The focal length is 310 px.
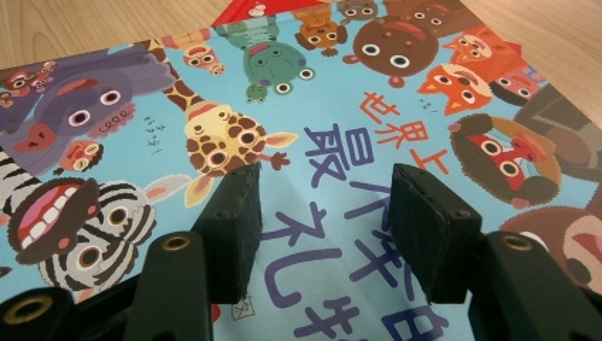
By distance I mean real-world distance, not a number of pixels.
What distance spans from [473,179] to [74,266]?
14.5cm

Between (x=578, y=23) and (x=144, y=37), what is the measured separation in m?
0.285

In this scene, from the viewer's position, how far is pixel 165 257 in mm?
60

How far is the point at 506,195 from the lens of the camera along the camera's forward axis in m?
0.115

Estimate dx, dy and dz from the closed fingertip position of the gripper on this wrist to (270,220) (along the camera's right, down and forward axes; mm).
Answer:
(-19, 11, -3)

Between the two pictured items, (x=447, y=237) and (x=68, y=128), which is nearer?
(x=447, y=237)

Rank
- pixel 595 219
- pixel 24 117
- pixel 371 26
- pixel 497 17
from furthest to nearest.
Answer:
pixel 497 17 → pixel 371 26 → pixel 24 117 → pixel 595 219

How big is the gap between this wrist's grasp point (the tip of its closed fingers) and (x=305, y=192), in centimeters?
0.8

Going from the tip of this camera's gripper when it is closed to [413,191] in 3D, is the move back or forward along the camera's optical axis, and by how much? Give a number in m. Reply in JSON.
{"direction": "back", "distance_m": 0.034}

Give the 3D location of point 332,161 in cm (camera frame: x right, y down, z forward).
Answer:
(1.3, -0.4, 12.3)

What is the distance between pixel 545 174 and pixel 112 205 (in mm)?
166

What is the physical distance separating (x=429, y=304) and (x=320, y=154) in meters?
0.065

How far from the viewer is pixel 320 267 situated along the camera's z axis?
101mm

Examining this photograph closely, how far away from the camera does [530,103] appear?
0.139 meters

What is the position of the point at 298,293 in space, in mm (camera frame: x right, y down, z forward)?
(0, 39, 97)

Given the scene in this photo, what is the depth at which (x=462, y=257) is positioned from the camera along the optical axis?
0.066 meters

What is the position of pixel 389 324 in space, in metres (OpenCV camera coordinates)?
(0.027, 0.046, 0.092)

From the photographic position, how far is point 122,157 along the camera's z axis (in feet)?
0.408

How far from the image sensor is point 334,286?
0.322 feet

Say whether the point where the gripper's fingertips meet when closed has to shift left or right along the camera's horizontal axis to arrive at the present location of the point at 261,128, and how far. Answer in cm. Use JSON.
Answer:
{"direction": "left", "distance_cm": 2.5}

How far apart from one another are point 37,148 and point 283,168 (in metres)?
0.102

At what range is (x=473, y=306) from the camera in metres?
0.067

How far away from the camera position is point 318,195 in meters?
0.115

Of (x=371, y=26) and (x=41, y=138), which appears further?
(x=371, y=26)

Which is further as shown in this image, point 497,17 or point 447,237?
point 497,17

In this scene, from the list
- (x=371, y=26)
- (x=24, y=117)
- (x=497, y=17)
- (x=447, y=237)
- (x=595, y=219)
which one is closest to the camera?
(x=447, y=237)
